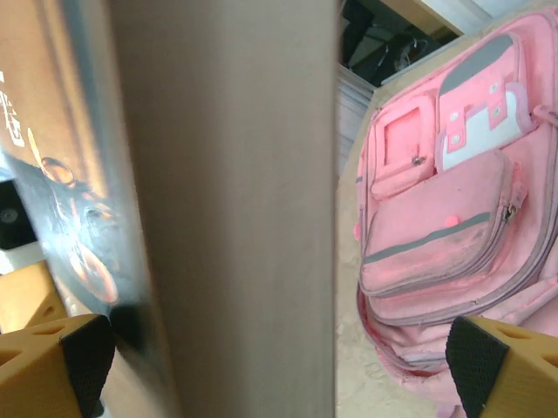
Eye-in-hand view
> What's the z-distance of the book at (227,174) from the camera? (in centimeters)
Approx. 7.1 cm.
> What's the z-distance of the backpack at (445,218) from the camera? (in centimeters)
Approx. 35.4 cm.
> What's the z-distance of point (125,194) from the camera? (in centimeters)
Approx. 6.7 cm.
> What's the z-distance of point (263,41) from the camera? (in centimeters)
Approx. 6.8 cm.
